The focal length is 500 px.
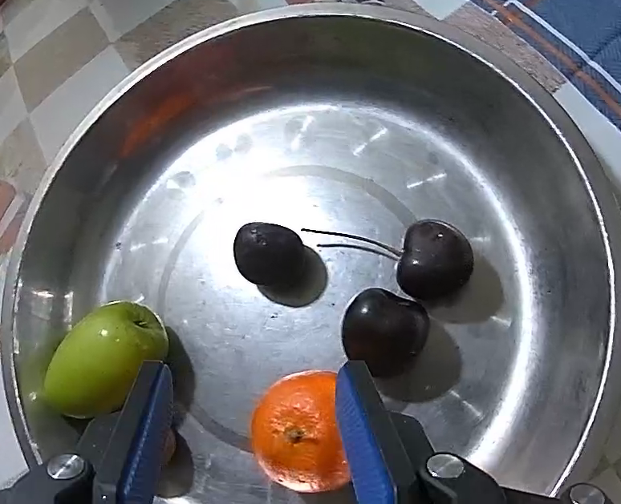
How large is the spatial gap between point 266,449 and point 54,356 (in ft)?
0.305

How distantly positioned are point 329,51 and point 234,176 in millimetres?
67

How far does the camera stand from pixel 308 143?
0.204 m

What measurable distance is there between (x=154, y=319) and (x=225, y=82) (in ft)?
0.351

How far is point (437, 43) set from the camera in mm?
169

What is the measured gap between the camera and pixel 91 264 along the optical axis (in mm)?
207

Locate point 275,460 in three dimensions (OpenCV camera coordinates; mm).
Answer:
(-9, 64, 141)

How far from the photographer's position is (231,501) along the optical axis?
169 millimetres

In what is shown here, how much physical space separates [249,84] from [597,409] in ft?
0.604

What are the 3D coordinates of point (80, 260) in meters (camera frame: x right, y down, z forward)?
(-0.103, 0.004, 0.205)

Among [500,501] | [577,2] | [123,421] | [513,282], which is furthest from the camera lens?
[577,2]

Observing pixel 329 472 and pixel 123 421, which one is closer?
pixel 123 421

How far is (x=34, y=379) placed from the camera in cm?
17.6

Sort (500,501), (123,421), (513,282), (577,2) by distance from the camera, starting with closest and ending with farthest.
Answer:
(500,501), (123,421), (513,282), (577,2)

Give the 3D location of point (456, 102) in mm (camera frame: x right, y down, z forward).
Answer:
(57, -57, 178)

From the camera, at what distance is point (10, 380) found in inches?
6.74

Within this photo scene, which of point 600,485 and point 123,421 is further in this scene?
point 600,485

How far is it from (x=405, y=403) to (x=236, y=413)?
6.4cm

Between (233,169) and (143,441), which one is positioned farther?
(233,169)

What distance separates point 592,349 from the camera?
13.2 cm

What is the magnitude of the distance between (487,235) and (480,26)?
101 mm

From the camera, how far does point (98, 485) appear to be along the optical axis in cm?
7.2

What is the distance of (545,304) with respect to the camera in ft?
0.516
